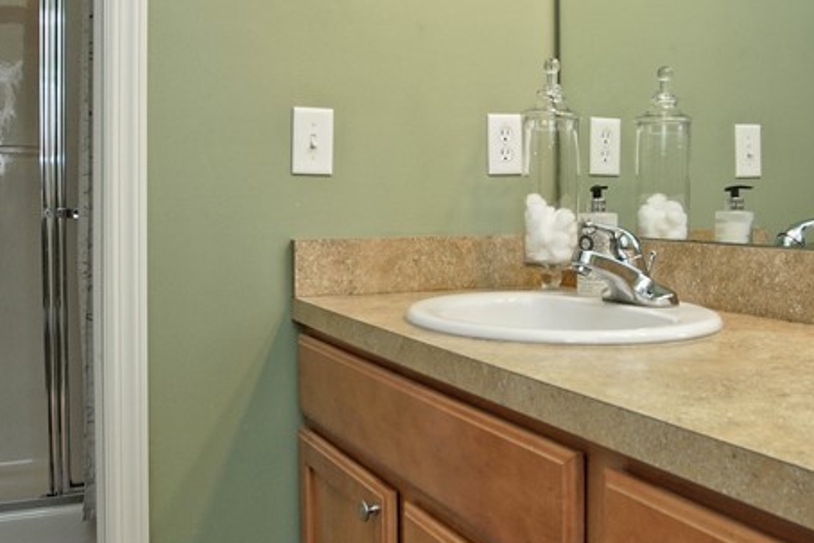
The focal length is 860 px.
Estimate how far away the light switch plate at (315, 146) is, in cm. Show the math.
Edges: (313, 106), (312, 176)
True size ≈ 12.2 cm
Size in pixels = √((313 - 312)² + (176 - 106)²) = 70 px
Depth = focal length · true size / size in pixels = 860 · 12.2 / 70 = 149.9 cm
